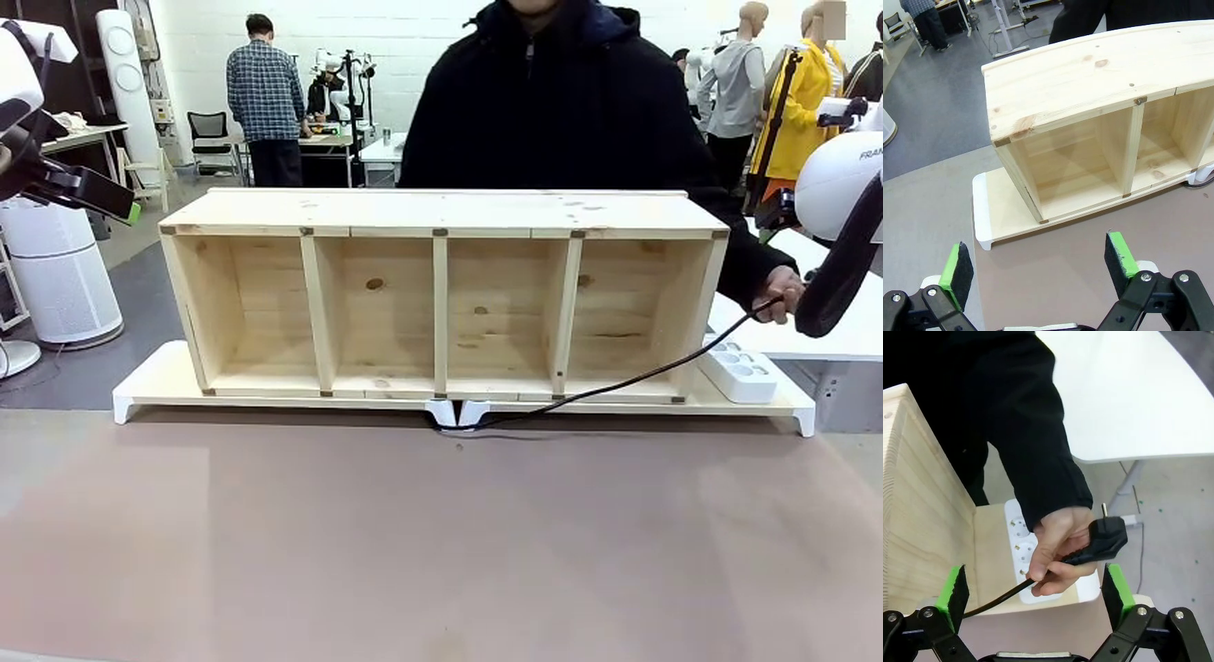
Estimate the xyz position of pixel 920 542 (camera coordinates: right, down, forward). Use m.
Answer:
(-0.118, 0.042, 0.207)

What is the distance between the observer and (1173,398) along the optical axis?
2.314 ft

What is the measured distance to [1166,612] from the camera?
123.0cm

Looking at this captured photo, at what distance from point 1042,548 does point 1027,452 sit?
0.101 metres

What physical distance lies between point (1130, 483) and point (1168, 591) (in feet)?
2.608

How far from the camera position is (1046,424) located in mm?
260

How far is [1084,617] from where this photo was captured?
0.422m

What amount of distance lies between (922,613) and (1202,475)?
197.3 centimetres

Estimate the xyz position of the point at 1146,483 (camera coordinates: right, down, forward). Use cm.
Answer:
(66.0, -9.1, 158.7)

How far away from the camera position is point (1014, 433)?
262 mm

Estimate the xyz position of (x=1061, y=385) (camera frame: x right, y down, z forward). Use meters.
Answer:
(0.042, -0.332, 0.701)

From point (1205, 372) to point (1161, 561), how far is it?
237.5 centimetres

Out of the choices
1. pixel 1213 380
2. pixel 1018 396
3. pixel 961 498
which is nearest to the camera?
pixel 1018 396

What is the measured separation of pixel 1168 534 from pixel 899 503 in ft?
5.077

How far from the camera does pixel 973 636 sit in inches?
15.64

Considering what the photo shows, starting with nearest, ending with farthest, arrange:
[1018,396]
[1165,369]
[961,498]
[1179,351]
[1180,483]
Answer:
1. [1018,396]
2. [961,498]
3. [1165,369]
4. [1180,483]
5. [1179,351]

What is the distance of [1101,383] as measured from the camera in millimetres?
715

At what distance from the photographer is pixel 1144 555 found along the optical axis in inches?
54.13

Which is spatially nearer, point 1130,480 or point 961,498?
point 961,498

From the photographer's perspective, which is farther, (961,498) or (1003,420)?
(961,498)

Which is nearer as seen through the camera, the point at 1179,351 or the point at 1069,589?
the point at 1069,589

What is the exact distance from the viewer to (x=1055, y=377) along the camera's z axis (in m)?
0.719

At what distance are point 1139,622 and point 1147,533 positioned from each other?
4.845 ft
